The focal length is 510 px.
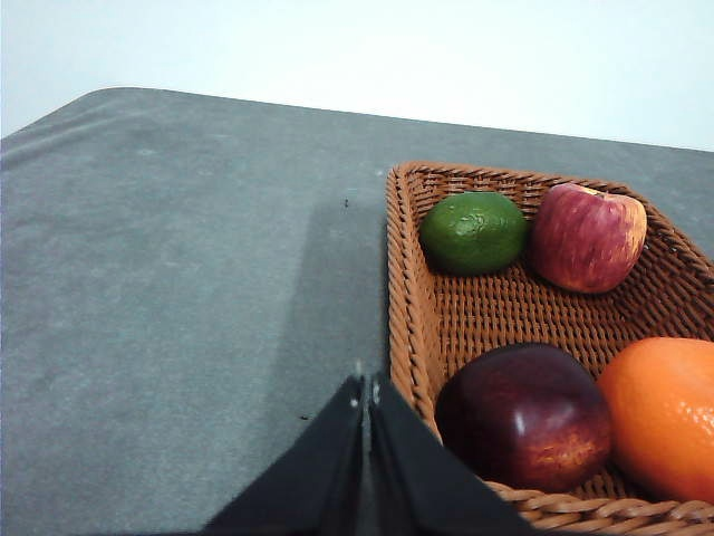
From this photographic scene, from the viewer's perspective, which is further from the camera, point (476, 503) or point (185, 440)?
point (185, 440)

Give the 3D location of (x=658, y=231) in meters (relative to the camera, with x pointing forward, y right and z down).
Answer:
(0.350, 0.197, -0.024)

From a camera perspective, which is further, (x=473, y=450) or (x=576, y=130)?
(x=576, y=130)

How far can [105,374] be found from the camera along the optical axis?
0.885 ft

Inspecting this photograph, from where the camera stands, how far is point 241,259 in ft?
1.229

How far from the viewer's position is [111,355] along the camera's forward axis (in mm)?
281

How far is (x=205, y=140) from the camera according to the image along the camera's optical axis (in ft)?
1.857

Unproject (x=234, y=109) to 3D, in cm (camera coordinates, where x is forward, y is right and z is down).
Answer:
(66.9, -18.0, -20.7)

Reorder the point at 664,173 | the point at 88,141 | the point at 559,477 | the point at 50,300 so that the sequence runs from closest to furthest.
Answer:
the point at 559,477 < the point at 50,300 < the point at 88,141 < the point at 664,173

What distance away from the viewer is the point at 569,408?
0.632ft

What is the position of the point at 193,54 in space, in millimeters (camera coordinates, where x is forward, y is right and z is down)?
(674, -235, -282)

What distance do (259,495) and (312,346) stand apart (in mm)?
230

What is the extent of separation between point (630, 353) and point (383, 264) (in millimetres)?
195

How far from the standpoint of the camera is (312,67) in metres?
0.680

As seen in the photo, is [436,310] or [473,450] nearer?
[473,450]

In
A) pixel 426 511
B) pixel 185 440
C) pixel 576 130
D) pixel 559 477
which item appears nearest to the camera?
pixel 426 511

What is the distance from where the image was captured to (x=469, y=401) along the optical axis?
20.5cm

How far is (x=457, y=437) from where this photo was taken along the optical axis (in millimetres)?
203

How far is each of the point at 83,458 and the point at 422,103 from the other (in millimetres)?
603

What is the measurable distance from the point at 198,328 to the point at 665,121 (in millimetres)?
695

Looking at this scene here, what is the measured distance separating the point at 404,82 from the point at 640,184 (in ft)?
1.064

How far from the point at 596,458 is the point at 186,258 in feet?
0.956

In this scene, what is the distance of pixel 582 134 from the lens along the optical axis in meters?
0.723
